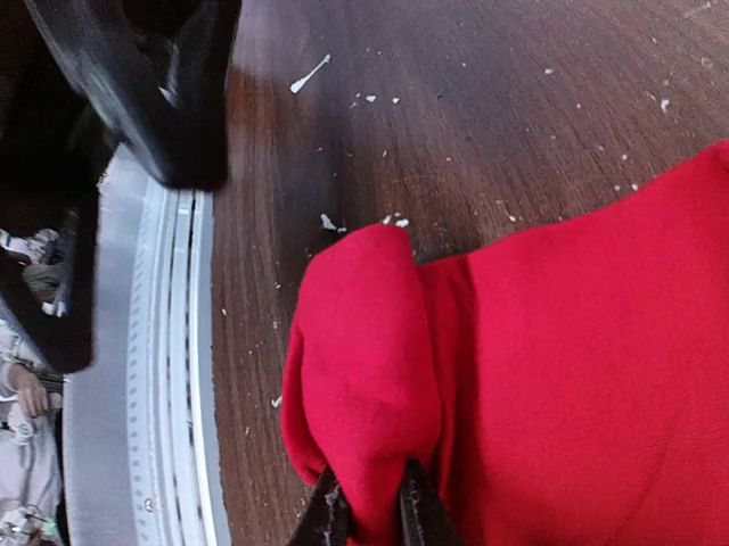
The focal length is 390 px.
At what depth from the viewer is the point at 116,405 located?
272 millimetres

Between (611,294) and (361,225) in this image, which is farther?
(361,225)

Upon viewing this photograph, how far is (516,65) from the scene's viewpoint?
0.11 m

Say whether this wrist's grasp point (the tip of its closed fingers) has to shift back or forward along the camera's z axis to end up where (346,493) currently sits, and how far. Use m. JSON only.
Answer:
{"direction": "back", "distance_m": 0.021}

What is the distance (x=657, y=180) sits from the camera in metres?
0.07

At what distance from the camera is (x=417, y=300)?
0.293 ft

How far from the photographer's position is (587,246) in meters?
0.08

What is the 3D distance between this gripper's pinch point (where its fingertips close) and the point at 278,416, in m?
0.06

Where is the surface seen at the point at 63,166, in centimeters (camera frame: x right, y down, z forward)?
(-11.2, -3.8, 10.7)

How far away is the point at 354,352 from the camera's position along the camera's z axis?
0.09 m

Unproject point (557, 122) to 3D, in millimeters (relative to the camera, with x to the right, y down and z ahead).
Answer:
(56, -44, 100)

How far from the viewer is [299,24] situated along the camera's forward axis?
22.9 centimetres

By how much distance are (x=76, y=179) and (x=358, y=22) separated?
160mm

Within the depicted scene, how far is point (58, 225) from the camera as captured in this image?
0.10 meters

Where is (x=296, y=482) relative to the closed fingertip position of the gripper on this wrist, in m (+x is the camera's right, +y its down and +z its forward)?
(-0.029, 0.025, 0.036)

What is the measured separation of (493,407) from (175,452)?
193 mm

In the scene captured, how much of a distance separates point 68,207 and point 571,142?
0.539 ft

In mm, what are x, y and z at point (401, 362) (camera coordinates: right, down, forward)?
(7, 20, 82)

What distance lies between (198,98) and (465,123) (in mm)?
87

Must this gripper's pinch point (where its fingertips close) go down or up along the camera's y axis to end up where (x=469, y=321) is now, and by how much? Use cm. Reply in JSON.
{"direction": "up", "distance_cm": 4.2}

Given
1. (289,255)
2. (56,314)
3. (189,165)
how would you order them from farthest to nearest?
(289,255) → (56,314) → (189,165)

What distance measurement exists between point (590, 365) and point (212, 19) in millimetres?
118

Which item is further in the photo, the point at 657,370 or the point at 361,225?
the point at 361,225

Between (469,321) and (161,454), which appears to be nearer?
(469,321)

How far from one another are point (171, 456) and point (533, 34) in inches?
10.82

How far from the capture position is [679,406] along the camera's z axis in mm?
58

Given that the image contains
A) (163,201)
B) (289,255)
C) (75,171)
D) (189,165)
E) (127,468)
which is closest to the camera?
(189,165)
